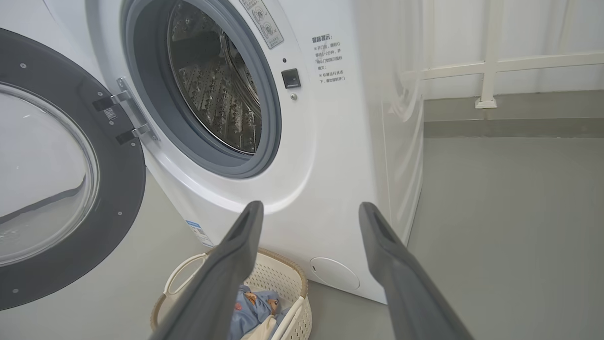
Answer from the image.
So how far away from us is the rail at (x=487, y=65) in this picture?
a. 91.8 centimeters b. 47.2 centimeters c. 24.3 centimeters
a.
Which has more distance from the camera: the spot at (x=478, y=247) or the spot at (x=505, y=294)?
a. the spot at (x=478, y=247) b. the spot at (x=505, y=294)
a.
Does the spot at (x=180, y=262) appear closer to the camera than the spot at (x=439, y=225) in this picture?
a. Yes b. No
b.
the spot at (x=523, y=322) further than 80 centimeters from cam
a. No b. Yes
a.
